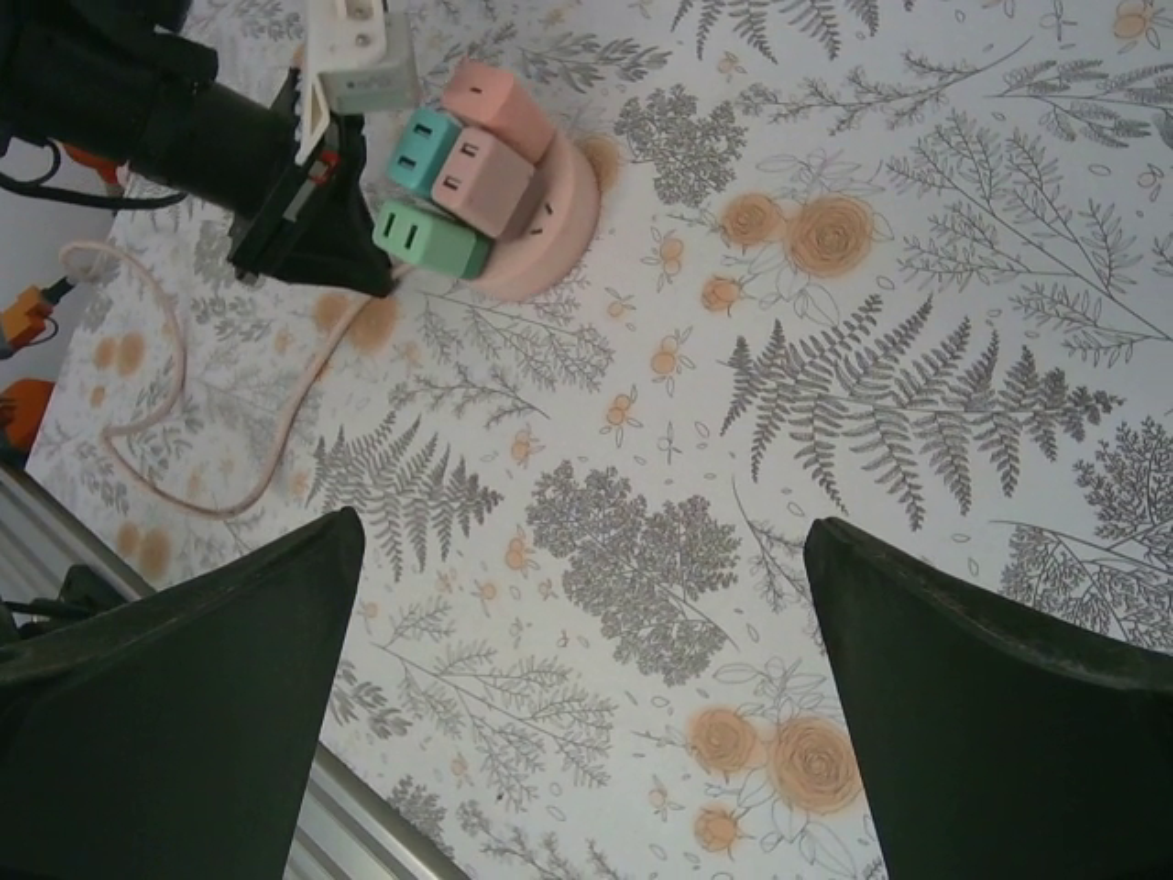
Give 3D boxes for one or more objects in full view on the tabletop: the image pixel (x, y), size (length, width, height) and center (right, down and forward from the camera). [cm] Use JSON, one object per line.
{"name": "pink power strip", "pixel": [563, 224], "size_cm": [9.0, 3.5, 3.5], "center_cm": [-1.9, -11.1, 39.4]}

